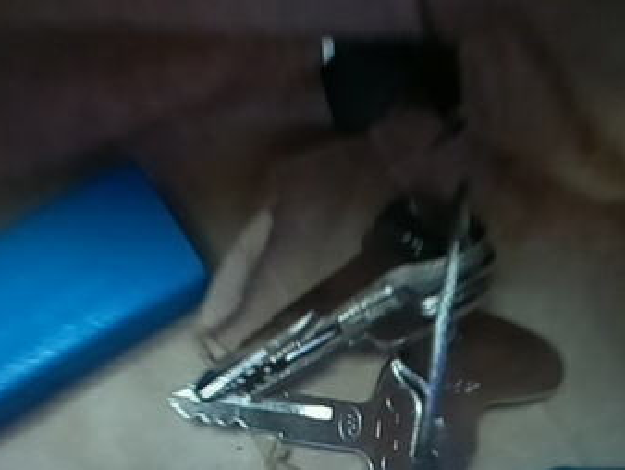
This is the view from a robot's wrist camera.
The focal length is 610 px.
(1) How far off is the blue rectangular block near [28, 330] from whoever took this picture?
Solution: 10.4 cm
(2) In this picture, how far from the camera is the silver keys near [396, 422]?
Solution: 11.5 cm
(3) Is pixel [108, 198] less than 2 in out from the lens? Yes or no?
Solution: no
